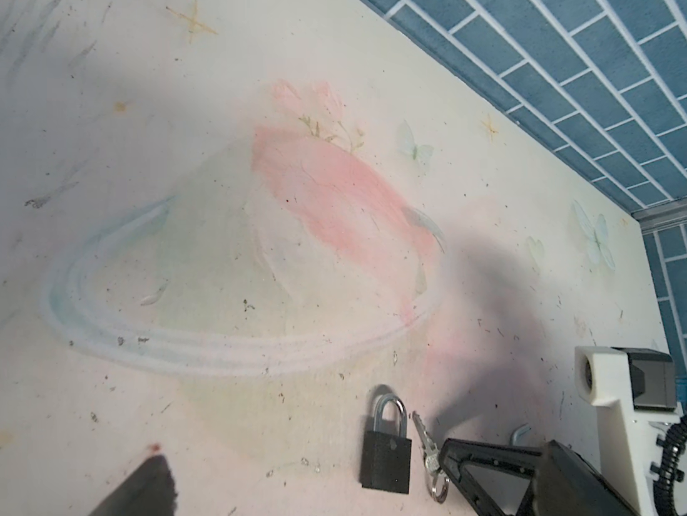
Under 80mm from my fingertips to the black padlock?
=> no
